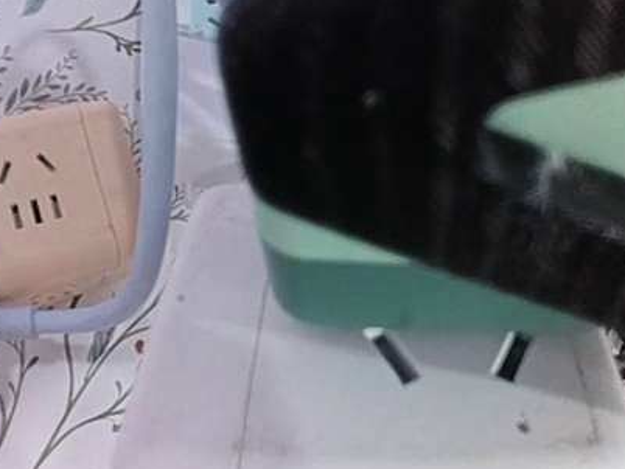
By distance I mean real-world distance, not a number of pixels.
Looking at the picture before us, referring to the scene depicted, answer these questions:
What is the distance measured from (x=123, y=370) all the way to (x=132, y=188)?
81mm

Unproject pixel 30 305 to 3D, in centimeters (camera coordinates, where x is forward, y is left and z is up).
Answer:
(15.0, 8.8, -2.2)

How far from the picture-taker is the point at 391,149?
2.9cm

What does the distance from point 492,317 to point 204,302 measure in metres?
0.032

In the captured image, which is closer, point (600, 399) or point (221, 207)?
point (600, 399)

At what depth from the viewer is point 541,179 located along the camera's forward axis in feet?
0.098

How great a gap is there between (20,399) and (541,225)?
7.96 inches

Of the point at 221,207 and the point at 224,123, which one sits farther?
the point at 224,123

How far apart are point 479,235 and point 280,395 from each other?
0.029 metres

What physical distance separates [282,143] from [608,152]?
2.1 cm

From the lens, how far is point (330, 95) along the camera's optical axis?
0.090 feet

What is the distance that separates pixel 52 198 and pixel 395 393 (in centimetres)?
13.3

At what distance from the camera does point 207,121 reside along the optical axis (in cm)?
24.8

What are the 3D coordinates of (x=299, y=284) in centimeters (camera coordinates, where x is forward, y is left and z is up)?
(5.1, 0.1, -0.5)

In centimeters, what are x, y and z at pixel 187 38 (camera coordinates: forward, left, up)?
(25.2, 6.5, 9.8)

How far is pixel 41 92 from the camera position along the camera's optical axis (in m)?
0.210

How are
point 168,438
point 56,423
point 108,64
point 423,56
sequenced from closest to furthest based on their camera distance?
point 423,56
point 168,438
point 56,423
point 108,64

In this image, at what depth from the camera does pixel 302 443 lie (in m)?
0.048

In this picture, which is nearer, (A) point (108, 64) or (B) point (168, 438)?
(B) point (168, 438)

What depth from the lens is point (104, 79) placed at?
0.748ft

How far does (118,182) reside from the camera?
0.159 meters

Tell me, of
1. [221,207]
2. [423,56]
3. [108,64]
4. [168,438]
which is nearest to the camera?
[423,56]

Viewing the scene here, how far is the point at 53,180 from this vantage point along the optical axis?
14.9cm
